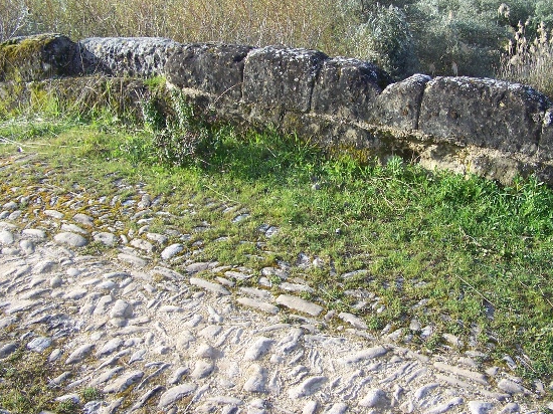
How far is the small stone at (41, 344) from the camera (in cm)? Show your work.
Edges: (31, 350), (48, 337)
Actual span ≈ 9.9 cm
Span in the image = √((48 - 31)² + (350 - 337)²) = 21 px
Focal length ≈ 590 px
Depth = focal length · actual span / span in the image = 590 · 9.9 / 21 = 278.1 cm
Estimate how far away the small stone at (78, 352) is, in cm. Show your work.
Edges: (66, 364), (93, 343)
Actual span ≈ 15.2 cm
Span in the image = √((93 - 66)² + (364 - 343)²) = 34 px
Depth = focal length · actual span / span in the image = 590 · 15.2 / 34 = 263.8 cm
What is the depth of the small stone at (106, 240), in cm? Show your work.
Edges: (93, 234), (117, 240)
Actual span ≈ 14.5 cm
Span in the image = √((117 - 93)² + (240 - 234)²) = 25 px
Depth = focal length · actual span / span in the image = 590 · 14.5 / 25 = 342.2 cm
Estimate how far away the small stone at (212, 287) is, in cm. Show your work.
Edges: (189, 279), (229, 293)
Actual span ≈ 21.9 cm
Span in the image = √((229 - 189)² + (293 - 279)²) = 42 px
Depth = focal length · actual span / span in the image = 590 · 21.9 / 42 = 307.6 cm
